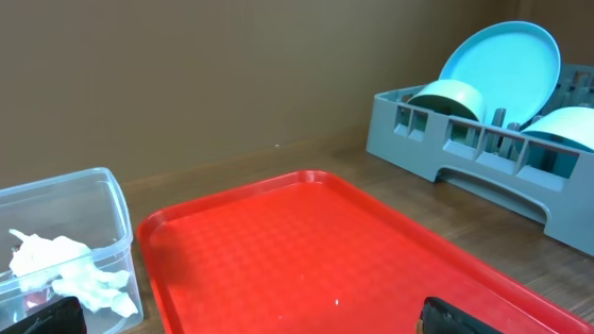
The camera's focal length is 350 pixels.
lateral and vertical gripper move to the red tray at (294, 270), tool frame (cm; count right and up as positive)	[+4.3, -16.5]
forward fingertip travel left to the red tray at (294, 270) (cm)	22.4
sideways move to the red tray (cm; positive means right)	+4.3
